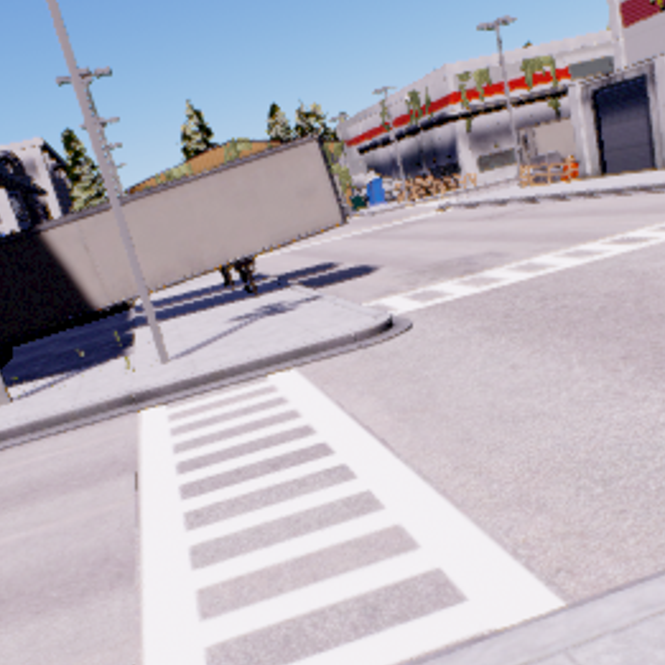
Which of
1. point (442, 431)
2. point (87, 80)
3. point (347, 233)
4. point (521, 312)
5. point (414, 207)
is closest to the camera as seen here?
point (442, 431)

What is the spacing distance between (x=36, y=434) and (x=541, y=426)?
31.0 ft

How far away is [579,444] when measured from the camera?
798cm

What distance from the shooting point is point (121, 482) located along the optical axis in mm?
10540

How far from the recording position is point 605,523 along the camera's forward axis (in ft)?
20.2

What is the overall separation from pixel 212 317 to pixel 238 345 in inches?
255

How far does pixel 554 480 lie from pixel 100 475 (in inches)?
257

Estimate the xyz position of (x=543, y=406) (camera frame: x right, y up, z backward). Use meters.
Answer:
(2.51, -0.91, -9.48)

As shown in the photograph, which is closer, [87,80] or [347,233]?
[87,80]

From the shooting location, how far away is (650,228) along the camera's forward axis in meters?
22.7

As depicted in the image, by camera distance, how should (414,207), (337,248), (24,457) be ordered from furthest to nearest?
(414,207) > (337,248) > (24,457)

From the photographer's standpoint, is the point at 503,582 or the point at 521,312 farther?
the point at 521,312

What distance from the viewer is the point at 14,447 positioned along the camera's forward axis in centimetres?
1429

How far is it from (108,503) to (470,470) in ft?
14.8

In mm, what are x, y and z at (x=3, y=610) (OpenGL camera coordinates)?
(-3010, -2582, -7356)

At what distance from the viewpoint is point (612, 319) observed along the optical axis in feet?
42.7

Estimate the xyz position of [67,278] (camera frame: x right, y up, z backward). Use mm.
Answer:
(-7746, 1367, -25108)

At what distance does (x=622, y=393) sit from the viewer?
9.23 metres

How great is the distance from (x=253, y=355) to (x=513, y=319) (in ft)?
16.5

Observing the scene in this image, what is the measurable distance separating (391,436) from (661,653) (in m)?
5.83

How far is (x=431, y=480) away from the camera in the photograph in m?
8.00

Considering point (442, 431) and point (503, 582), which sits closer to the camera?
point (503, 582)

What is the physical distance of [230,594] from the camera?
6543mm
